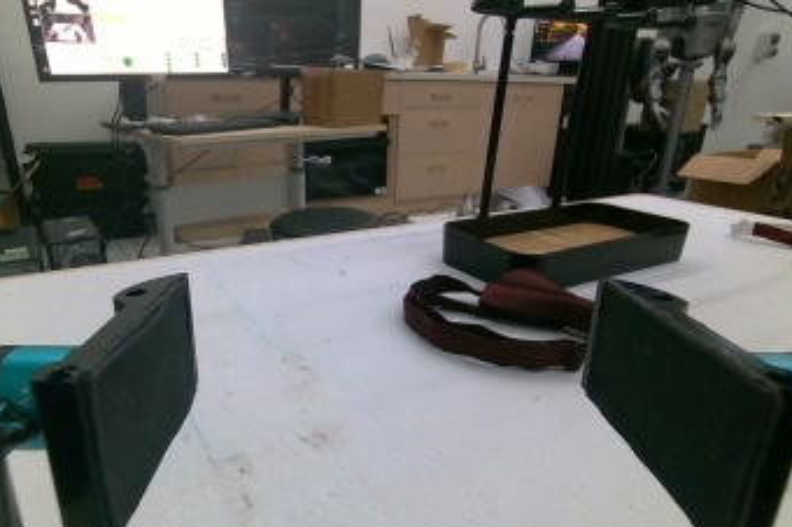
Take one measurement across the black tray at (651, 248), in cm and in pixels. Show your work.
Physical size ≈ 20.1 cm
Edges: (443, 243), (683, 243)
Size in the image = 683 − 443 = 240 px
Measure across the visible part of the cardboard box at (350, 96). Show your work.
Physical size ≈ 26.5 cm
Edges: (303, 96), (383, 96)
Size in the image = 383 − 303 = 80 px
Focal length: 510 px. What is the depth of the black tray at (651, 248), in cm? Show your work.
Depth = focal length × physical size / size in the image = 510 × 20.1 / 240 = 42.7 cm
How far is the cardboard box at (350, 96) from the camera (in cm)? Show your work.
Depth = focal length × physical size / size in the image = 510 × 26.5 / 80 = 168.9 cm
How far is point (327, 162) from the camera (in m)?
2.62
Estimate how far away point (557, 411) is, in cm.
22.5
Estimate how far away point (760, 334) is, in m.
0.30
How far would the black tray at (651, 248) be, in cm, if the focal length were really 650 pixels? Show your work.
Depth = focal length × physical size / size in the image = 650 × 20.1 / 240 = 54.4 cm
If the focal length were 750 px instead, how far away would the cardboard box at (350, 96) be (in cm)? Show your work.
Depth = focal length × physical size / size in the image = 750 × 26.5 / 80 = 248.4 cm
